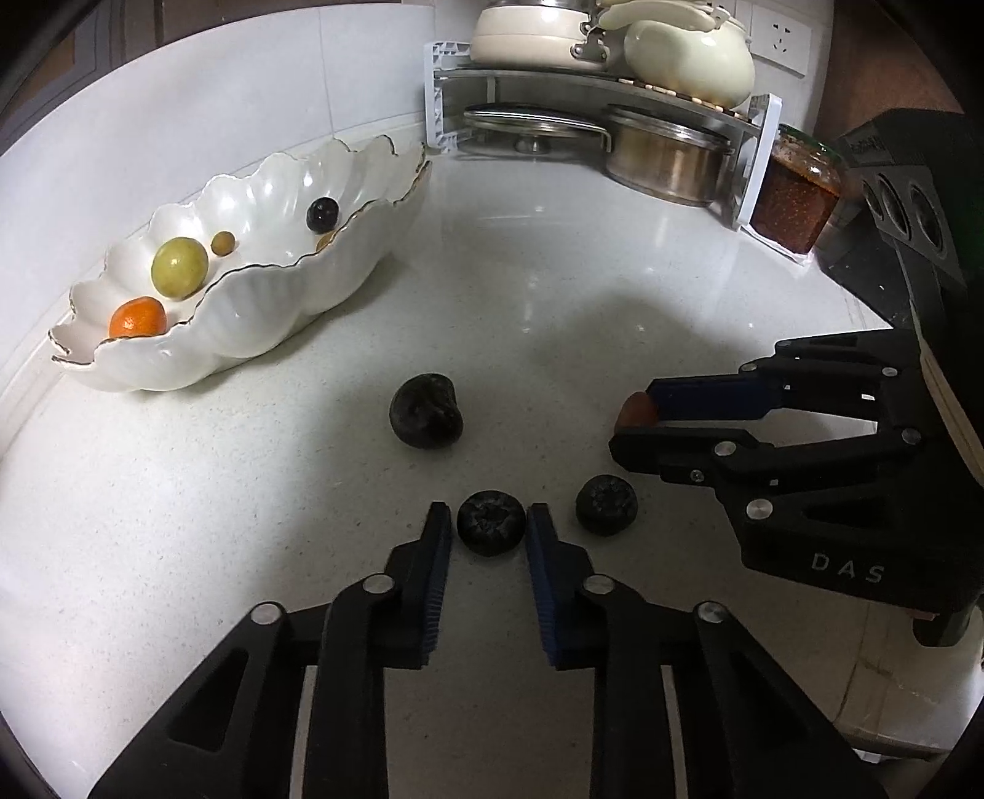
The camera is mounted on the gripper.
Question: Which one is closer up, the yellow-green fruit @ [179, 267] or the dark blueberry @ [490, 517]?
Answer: The dark blueberry is closer.

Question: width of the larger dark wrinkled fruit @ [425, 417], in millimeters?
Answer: Something like 25 millimeters.

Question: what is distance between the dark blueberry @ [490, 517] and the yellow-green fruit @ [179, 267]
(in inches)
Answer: My estimate is 10.6 inches.

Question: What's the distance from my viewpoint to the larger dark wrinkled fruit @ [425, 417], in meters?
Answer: Estimated at 0.133 meters.

